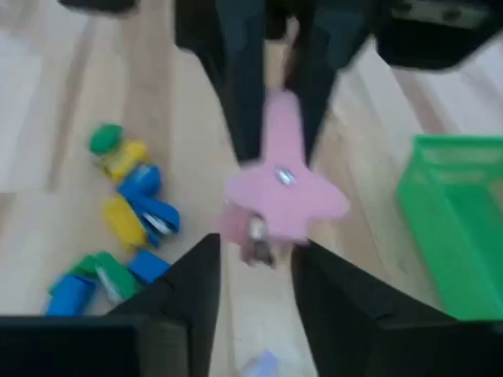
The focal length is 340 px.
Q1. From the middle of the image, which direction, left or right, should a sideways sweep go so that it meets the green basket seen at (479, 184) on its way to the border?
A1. Right.

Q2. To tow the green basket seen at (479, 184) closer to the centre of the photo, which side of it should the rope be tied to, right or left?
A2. Left.

